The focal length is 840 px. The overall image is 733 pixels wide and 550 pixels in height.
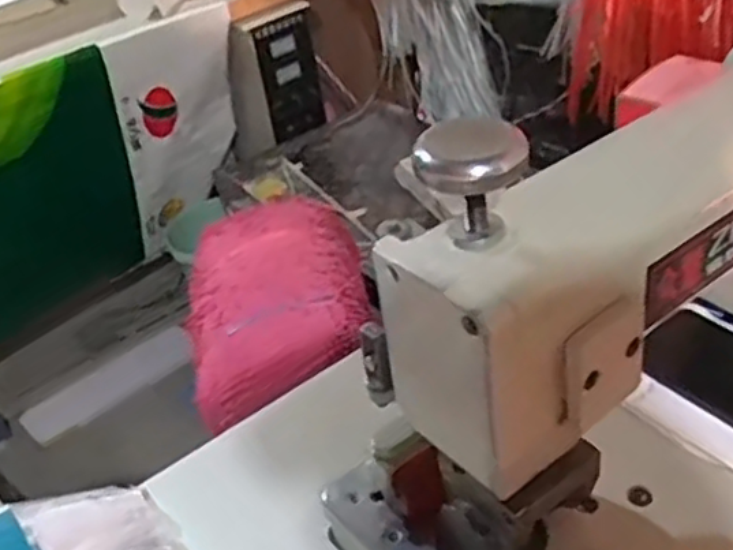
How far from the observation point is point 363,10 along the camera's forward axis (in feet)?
6.135

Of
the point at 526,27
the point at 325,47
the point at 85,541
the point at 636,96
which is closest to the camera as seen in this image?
the point at 85,541

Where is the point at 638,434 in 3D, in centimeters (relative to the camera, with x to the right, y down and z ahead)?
(19.8, 11.7, 59.4)

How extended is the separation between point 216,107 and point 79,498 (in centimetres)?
124.0

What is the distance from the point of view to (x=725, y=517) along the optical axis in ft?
1.823

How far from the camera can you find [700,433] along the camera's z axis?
1.967 ft

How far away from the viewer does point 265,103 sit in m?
1.768

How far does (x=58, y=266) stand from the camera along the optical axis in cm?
170.6

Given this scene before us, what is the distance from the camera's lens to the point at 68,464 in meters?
1.606

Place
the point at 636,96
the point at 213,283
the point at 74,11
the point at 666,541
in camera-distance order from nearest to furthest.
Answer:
1. the point at 666,541
2. the point at 636,96
3. the point at 213,283
4. the point at 74,11

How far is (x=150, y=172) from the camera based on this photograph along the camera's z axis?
1.744 metres

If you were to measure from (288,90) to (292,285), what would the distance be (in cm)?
70.6

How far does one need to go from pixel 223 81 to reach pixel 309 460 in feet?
3.919

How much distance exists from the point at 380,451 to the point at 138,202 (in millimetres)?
1335

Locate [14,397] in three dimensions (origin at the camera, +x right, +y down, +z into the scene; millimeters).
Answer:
(-700, 247, 1705)

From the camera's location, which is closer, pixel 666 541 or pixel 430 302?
pixel 430 302

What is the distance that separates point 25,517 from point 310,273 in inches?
24.96

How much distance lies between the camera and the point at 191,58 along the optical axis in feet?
5.449

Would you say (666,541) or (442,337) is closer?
(442,337)

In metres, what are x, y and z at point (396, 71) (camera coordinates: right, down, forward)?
(0.067, -0.438, 1.839)

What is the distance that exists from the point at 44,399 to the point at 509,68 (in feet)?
3.544

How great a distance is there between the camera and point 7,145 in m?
1.506

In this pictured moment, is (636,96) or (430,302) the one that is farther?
(636,96)
